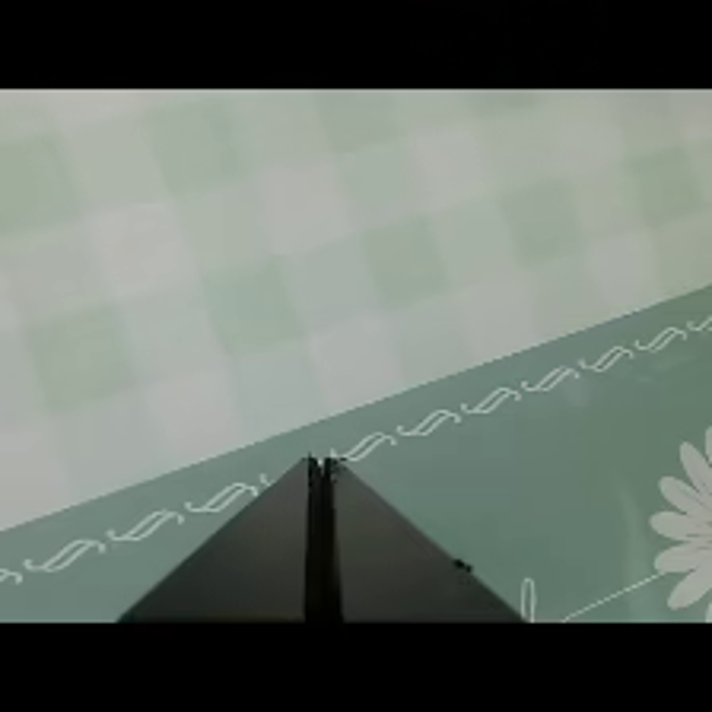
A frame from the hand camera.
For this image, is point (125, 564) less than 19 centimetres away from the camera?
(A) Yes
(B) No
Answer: B
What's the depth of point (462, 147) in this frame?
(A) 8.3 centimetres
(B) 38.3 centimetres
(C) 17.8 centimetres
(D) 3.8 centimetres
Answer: B
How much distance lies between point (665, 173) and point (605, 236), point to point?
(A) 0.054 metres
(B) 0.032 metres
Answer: A
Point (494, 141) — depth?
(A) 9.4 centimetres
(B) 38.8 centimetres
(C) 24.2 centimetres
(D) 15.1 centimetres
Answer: B
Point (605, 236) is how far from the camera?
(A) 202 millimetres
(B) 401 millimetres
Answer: B
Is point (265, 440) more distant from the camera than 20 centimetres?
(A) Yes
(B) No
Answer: A
